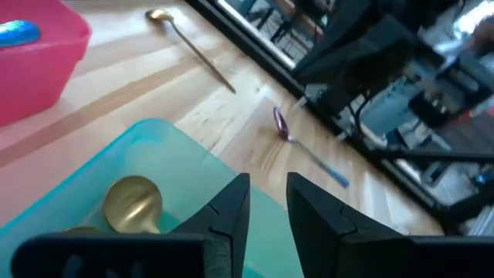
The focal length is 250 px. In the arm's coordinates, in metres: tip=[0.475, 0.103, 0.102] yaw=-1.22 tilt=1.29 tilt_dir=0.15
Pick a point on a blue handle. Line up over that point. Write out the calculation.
Blue handle: at (335, 175)
Where the gripper would land: (170, 274)
Offset right in the picture ~ 0.224 m
Offset up in the picture ~ 0.200 m
Picture right, in the arm's axes = (cos(yaw), sin(yaw)) = (cos(-1.22), sin(-1.22)) = (0.344, -0.939)
Picture up, in the arm's axes = (-sin(yaw), cos(yaw)) = (0.939, 0.344)
Move = offset right * picture right + offset up * picture up = 0.224 * (0.344, -0.939) + 0.200 * (0.939, 0.344) = (0.265, -0.142) m
Goal = tip + move = (0.475, 0.103) + (0.265, -0.142) = (0.740, -0.039) m
Distance to move = sqrt(0.265**2 + (-0.142)**2) = 0.301 m
Lined up to begin with (within 0.02 m)? 0.301 >= 0.02, so no
